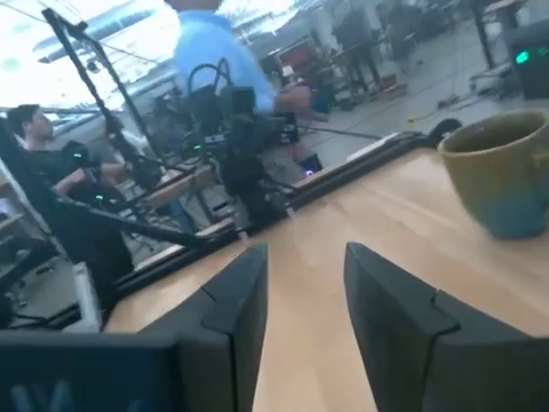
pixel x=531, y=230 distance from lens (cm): 37.4
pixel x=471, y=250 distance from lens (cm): 40.6
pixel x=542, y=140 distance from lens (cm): 32.9
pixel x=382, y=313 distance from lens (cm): 8.1
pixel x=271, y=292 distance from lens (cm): 51.2
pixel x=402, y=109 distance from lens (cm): 358.2
